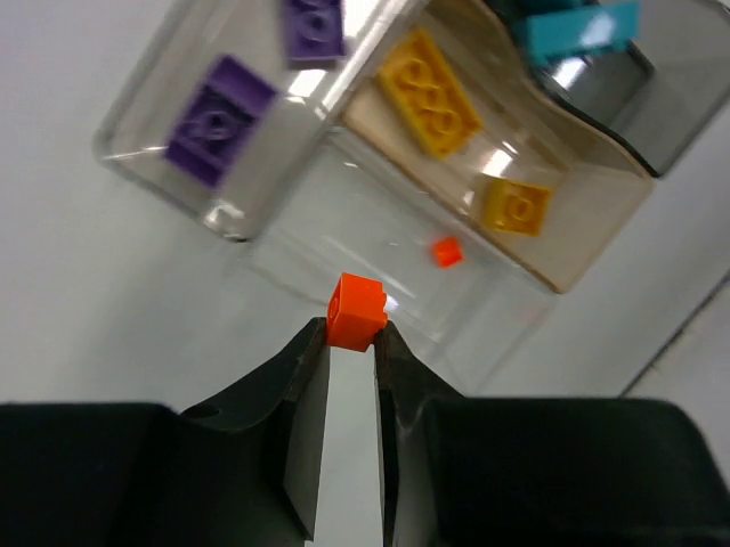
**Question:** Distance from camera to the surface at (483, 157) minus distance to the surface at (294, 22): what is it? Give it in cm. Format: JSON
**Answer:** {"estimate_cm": 6.1}

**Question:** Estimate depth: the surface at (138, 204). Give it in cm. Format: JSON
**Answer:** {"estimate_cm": 25.4}

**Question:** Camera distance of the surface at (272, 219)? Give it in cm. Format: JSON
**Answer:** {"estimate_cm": 26.9}

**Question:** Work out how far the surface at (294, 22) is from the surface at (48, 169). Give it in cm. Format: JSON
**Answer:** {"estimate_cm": 15.5}

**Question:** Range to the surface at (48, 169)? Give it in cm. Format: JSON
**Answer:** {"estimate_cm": 23.9}

